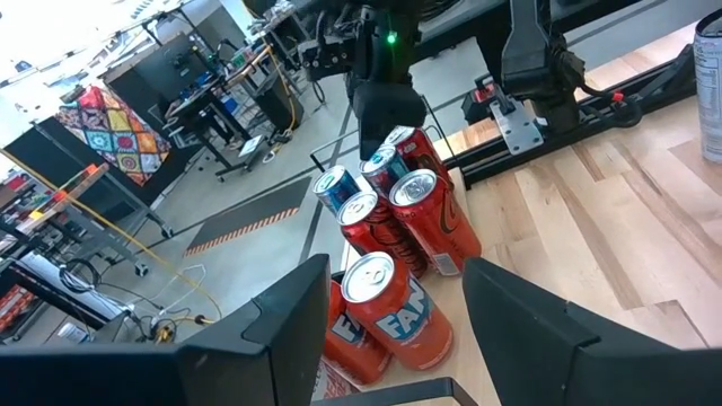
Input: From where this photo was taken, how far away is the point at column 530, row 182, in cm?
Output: 53.5 cm
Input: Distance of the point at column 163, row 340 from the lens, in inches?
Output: 99.7 in
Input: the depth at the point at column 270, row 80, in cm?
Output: 428.5 cm
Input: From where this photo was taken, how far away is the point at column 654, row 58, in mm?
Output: 574 mm
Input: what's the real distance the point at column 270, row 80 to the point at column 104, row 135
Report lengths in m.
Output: 2.495 m
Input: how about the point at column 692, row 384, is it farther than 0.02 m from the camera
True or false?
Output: true
